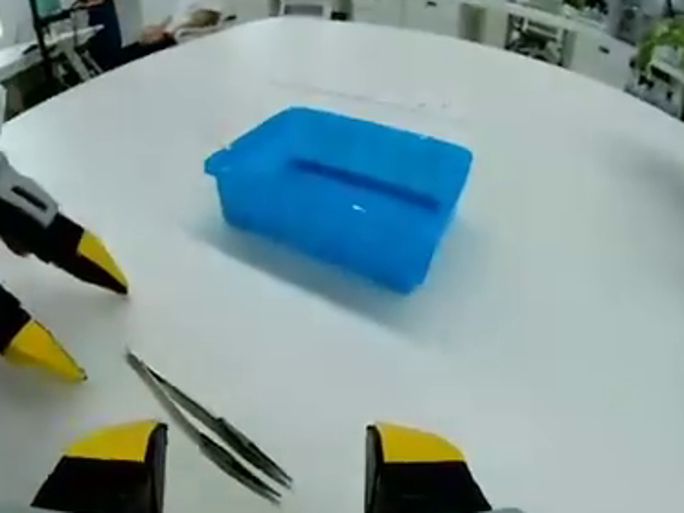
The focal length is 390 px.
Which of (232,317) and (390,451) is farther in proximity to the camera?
(232,317)

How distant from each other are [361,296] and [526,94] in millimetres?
536

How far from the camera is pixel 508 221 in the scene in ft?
1.028

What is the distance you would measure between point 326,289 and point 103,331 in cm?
14.8

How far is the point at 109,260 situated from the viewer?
0.709 feet

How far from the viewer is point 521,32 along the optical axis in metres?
3.330

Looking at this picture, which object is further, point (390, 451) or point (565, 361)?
point (565, 361)

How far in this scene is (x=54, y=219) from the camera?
7.27 inches

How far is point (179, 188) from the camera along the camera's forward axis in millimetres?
330

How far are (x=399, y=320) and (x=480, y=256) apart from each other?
91mm

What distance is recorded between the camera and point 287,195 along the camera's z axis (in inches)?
9.73

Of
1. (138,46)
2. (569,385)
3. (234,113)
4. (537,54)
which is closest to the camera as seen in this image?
(569,385)

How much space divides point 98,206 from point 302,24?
2.855 feet

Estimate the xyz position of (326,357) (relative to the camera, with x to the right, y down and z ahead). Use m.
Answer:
(-0.008, 0.057, 0.215)

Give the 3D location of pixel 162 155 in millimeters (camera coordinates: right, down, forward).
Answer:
(-192, -110, 378)

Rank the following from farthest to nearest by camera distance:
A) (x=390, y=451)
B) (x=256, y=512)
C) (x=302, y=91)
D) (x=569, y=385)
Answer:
(x=302, y=91) > (x=569, y=385) > (x=256, y=512) > (x=390, y=451)

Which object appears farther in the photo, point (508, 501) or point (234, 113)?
point (234, 113)

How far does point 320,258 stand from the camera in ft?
0.884

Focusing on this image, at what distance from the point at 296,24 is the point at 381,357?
1.007m

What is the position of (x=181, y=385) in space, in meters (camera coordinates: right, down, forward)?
(-0.086, 0.073, 0.194)

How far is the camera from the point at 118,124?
447mm

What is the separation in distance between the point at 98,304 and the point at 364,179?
0.782 ft

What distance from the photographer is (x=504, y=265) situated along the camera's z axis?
275 mm
